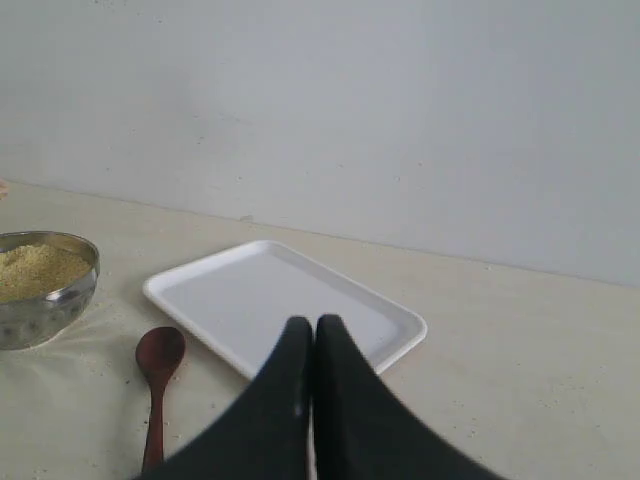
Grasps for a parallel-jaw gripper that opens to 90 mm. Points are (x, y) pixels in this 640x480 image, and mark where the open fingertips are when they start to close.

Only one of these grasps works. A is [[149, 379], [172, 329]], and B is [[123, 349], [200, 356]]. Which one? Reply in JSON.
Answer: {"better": "B", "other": "finger_hits_object"}

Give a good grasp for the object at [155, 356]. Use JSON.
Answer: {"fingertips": [[123, 354], [194, 360]]}

